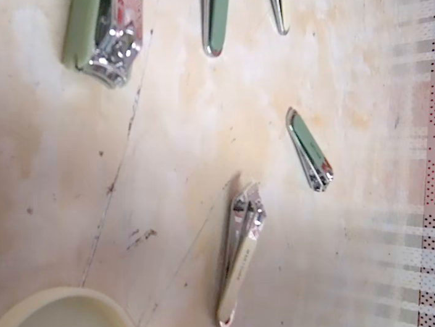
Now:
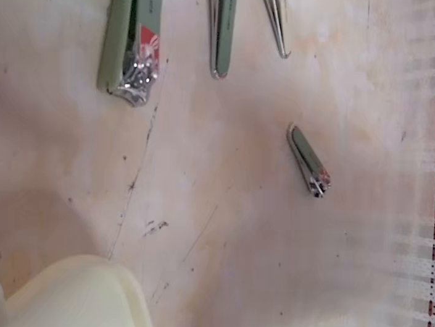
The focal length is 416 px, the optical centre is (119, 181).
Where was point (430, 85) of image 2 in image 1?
[417, 70]
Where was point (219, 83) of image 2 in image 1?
[212, 61]
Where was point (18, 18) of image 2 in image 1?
out of view
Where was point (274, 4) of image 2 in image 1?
out of view
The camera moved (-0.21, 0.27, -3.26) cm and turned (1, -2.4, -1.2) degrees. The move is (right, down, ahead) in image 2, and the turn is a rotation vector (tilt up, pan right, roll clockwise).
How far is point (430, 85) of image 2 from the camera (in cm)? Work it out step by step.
Match in image 1: (417, 70)
Lens distortion: small, but non-square pixels can throw off triangulation
Depth by eye ≈ 54.1 cm
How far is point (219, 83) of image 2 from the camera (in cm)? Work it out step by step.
Match in image 1: (212, 61)
Lens distortion: small, but non-square pixels can throw off triangulation
Depth by eye ≈ 20.3 cm
